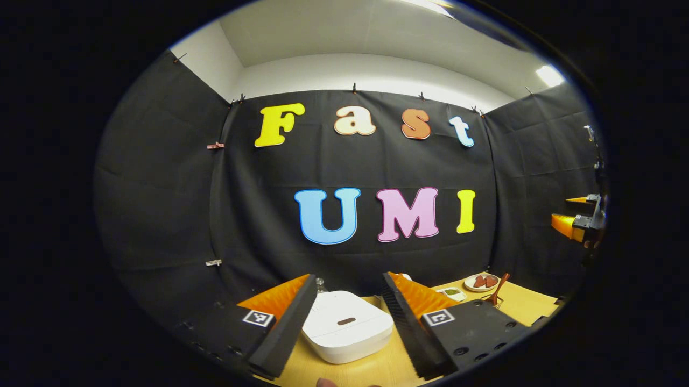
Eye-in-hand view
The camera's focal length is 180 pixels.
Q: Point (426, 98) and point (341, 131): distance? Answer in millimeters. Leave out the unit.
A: 748
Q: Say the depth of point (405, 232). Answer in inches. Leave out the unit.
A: 33.5
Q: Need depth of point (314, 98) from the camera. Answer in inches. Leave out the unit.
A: 35.7
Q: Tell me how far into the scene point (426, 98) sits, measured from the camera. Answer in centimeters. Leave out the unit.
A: 97.0
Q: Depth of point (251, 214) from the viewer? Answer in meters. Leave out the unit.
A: 0.833
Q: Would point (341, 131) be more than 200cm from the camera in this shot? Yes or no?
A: No.
